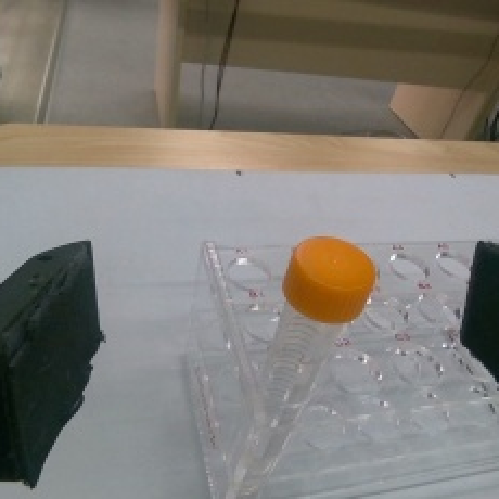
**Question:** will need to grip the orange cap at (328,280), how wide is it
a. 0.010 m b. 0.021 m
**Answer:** b.

